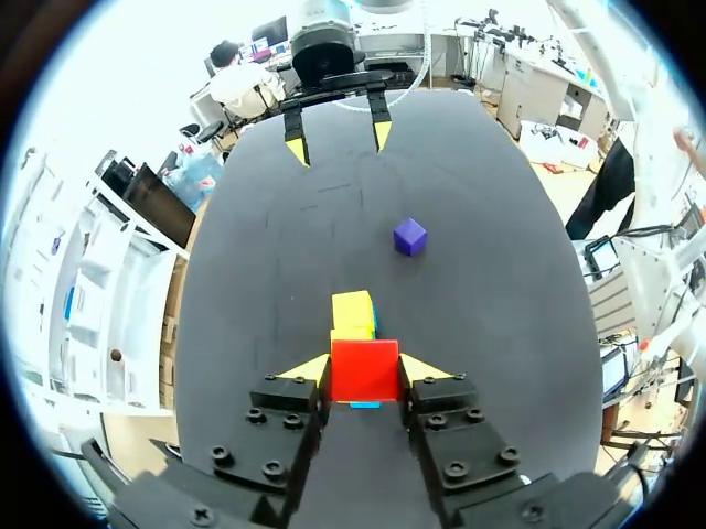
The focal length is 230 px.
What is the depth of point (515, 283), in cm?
26.2
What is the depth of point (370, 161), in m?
0.39
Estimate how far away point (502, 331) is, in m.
0.24
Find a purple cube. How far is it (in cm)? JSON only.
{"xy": [410, 236], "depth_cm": 27.8}
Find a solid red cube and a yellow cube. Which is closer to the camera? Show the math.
Solid red cube: at (364, 366), depth ≈ 10.4 cm
Yellow cube: at (354, 313), depth ≈ 18.7 cm
Compare the depths: 10.4 < 18.7
Closer to the camera: solid red cube
